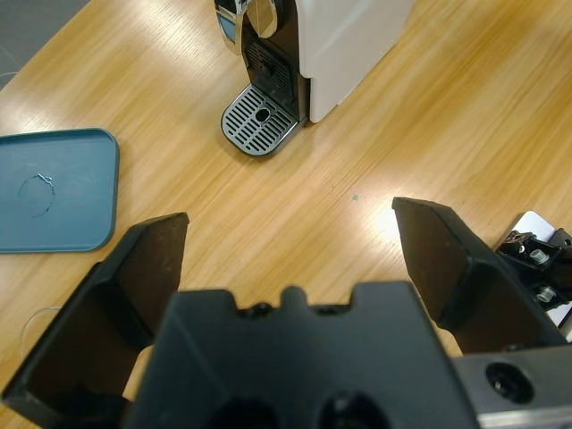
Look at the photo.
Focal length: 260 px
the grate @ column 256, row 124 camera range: 33.9 centimetres
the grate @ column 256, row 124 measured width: 8.2 centimetres
